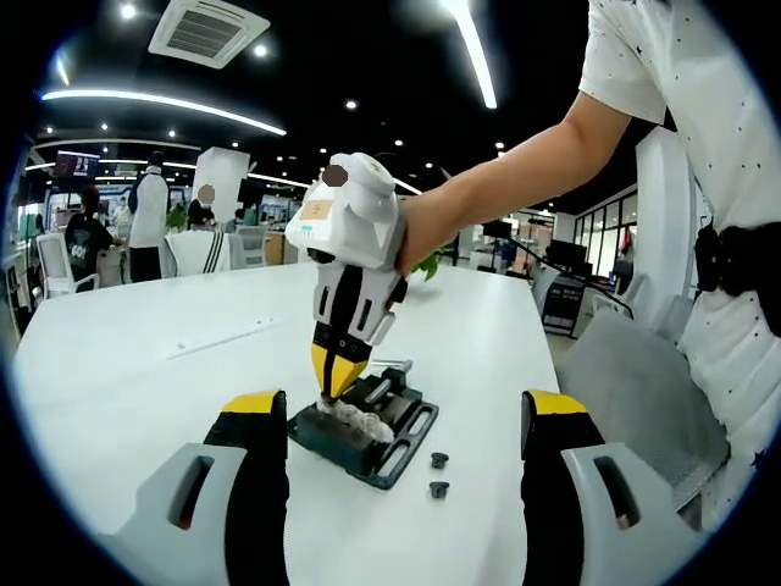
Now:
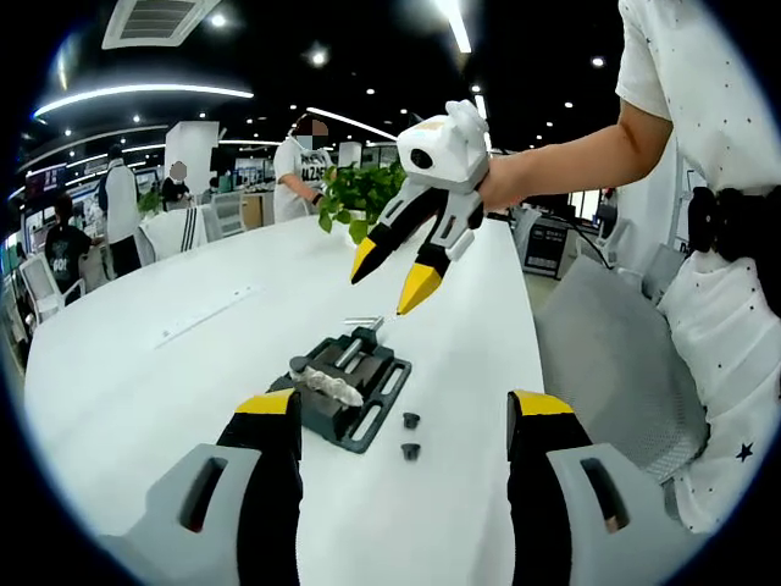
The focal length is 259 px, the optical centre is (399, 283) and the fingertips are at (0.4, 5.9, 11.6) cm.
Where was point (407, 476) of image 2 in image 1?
[434, 514]
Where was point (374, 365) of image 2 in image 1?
[402, 405]
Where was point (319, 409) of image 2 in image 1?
[348, 442]
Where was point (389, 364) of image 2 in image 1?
[417, 406]
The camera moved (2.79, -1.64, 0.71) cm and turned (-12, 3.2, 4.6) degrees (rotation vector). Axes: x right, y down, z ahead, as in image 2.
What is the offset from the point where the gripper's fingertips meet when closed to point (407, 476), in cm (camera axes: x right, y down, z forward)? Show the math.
Same point in image 1: (434, 514)
Lens distortion: too large to triangulate
Estimated depth ≈ 18.9 cm
Right of the camera ≈ 0.8 cm
Down from the camera ≈ 17.8 cm
Offset = (right, down, depth) - fingertips = (0.8, 17.8, 18.9) - (0.4, 5.9, 11.6) = (0.4, 11.9, 7.3) cm
Is that point where the fingertips would close? no
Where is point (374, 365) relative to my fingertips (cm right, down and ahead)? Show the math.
Same point in image 1: (402, 405)
Lens distortion: too large to triangulate
Estimated depth ≈ 30.2 cm
Right of the camera ≈ -3.1 cm
Down from the camera ≈ 10.0 cm
Offset = (right, down, depth) - fingertips = (-3.1, 10.0, 30.2) - (0.4, 5.9, 11.6) = (-3.5, 4.1, 18.6) cm
Is that point where the fingertips would close? no
